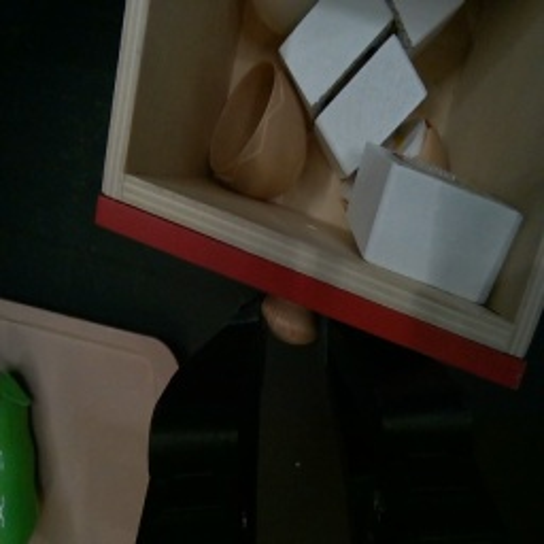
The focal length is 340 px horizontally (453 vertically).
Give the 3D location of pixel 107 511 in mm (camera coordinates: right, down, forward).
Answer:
(-86, 93, 171)

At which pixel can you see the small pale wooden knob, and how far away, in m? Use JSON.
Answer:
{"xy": [292, 324], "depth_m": 0.110}

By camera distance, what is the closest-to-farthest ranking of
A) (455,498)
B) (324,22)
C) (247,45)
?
(455,498) → (324,22) → (247,45)

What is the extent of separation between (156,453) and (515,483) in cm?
16.4

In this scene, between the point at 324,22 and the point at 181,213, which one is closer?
the point at 181,213

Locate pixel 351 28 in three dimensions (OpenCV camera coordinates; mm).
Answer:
(26, -59, 108)

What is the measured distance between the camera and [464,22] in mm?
131

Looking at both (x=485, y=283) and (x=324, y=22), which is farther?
(x=324, y=22)

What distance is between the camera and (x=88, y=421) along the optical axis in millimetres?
167

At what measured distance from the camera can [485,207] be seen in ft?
0.258

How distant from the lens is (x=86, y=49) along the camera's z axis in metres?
0.152

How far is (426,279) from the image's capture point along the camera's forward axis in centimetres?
8.3

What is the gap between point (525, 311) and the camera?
0.074 meters

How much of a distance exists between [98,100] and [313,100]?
0.104 m

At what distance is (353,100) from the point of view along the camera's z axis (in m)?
0.110

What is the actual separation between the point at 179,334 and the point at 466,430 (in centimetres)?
12.4

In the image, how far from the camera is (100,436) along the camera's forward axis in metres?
0.167
